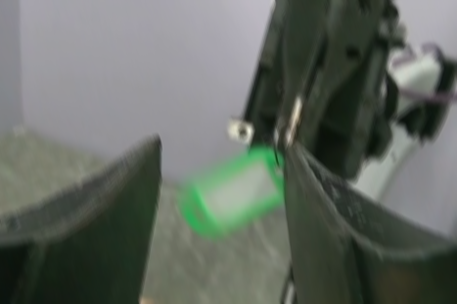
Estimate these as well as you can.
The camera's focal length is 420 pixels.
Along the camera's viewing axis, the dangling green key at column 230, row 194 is 15.6 centimeters out.
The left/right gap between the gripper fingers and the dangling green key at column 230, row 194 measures 0.3 centimeters to the right.
